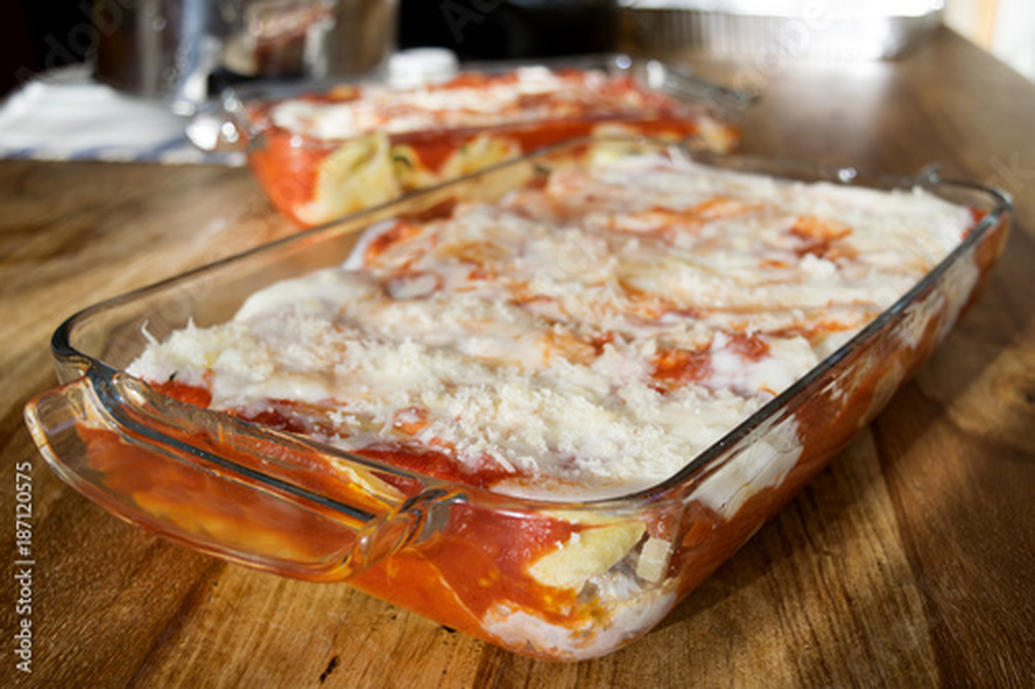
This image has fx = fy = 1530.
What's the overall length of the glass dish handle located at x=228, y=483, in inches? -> Roughly 6 in.
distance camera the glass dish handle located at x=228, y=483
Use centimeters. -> Roughly 54 cm.
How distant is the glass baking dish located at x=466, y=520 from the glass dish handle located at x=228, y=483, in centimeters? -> Roughly 9 cm.
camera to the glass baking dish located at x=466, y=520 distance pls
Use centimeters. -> Roughly 51 cm.
